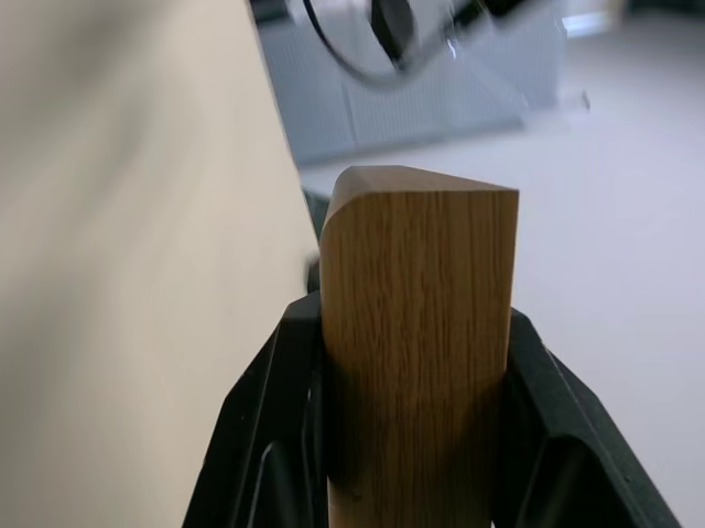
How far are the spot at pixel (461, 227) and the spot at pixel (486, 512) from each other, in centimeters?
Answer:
4.7 centimeters
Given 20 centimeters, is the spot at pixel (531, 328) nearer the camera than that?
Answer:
yes
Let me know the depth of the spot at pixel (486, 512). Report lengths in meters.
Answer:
0.070 meters
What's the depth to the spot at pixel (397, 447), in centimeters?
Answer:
6.8 centimeters
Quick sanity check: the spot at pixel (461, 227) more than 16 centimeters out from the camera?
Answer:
no
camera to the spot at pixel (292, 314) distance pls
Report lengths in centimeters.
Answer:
7.9 centimeters
